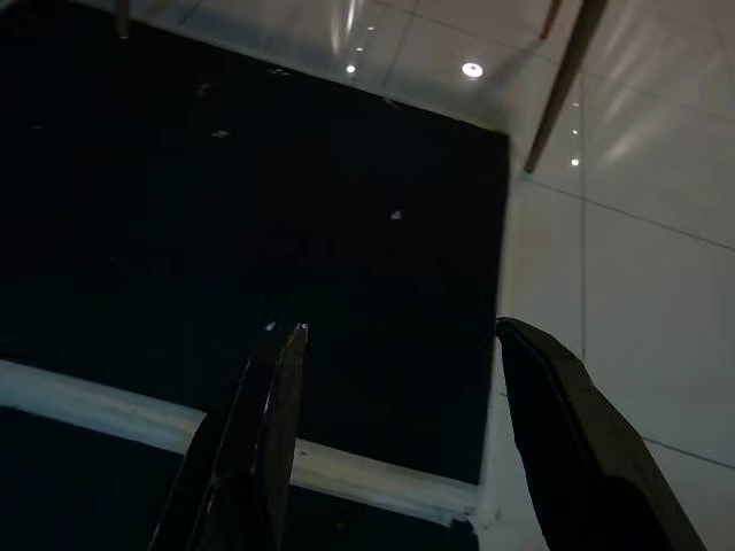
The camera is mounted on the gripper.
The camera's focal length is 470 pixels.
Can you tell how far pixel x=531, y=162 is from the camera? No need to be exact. 109cm
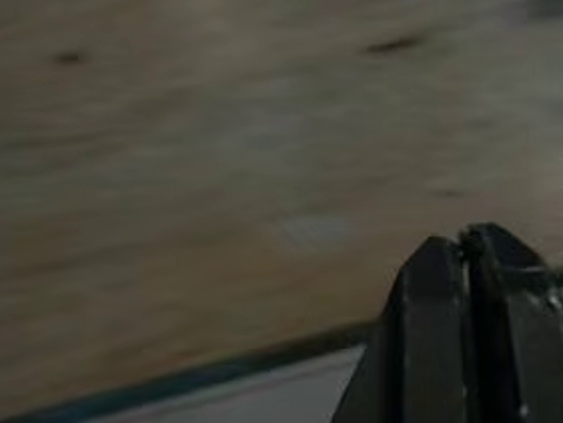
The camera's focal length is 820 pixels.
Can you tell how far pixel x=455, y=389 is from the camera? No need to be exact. 8cm
